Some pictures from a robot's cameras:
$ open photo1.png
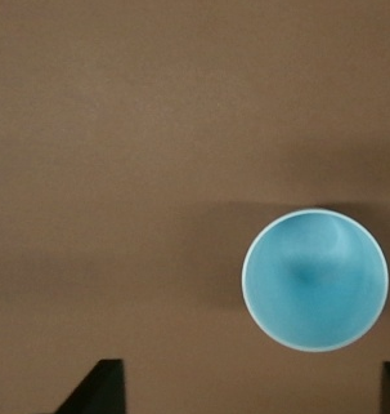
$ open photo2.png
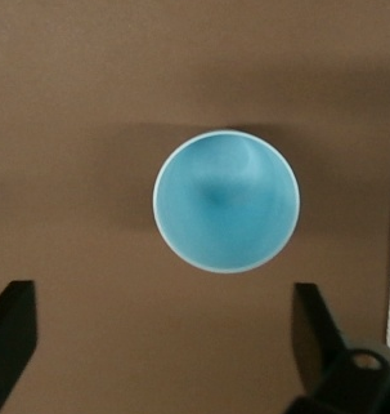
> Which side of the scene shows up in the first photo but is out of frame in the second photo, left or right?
left
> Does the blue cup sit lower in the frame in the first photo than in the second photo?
yes
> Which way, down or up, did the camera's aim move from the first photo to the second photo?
down
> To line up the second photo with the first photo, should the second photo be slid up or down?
down
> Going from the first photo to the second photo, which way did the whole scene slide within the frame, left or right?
left
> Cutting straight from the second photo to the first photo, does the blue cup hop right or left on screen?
right
